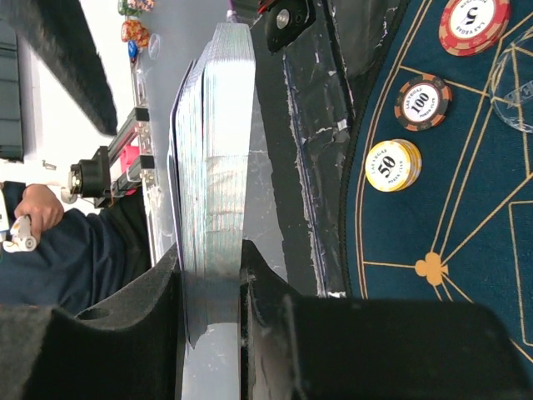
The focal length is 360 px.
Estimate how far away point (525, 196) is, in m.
0.218
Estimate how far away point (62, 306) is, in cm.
100.5
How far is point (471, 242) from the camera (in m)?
0.245
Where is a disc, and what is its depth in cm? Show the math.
Pixel: (423, 100)
Opposite edges: (412, 130), (433, 75)
Apparent span = √((433 − 412)² + (130 − 75)²) = 59 px
Actual span ≈ 4.0 cm
Depth = focal length × actual span / apparent span = 360 × 4.0 / 59 = 24.4 cm
